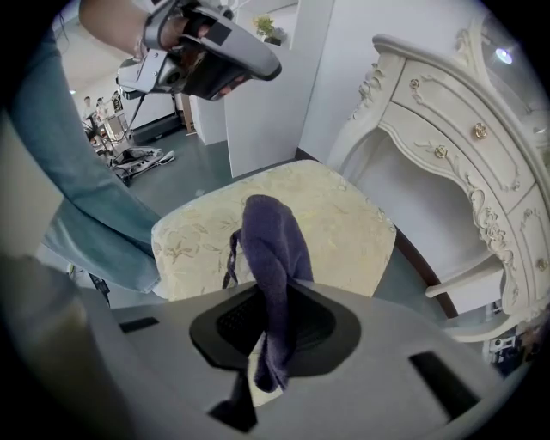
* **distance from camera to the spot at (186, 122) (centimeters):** 112.5
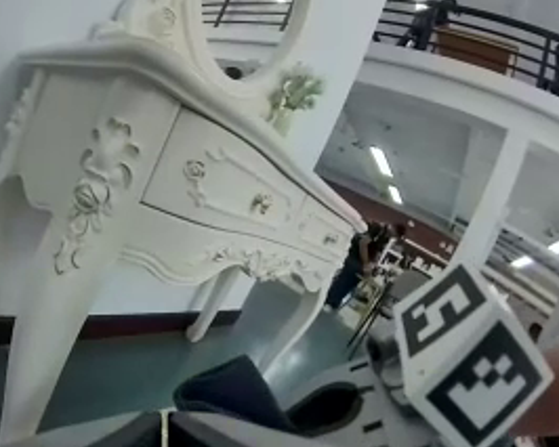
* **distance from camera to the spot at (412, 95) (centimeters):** 333.5
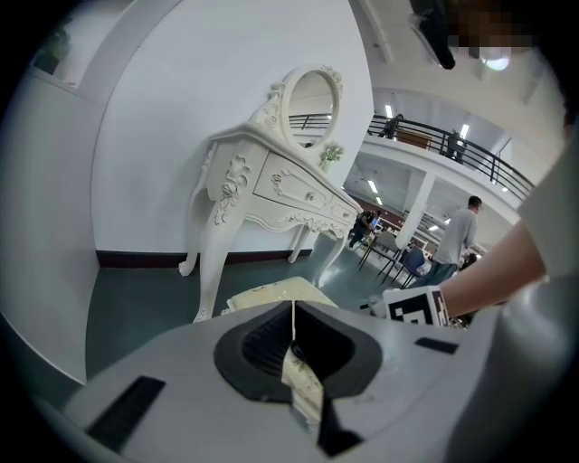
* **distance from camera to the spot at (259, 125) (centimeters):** 24.6
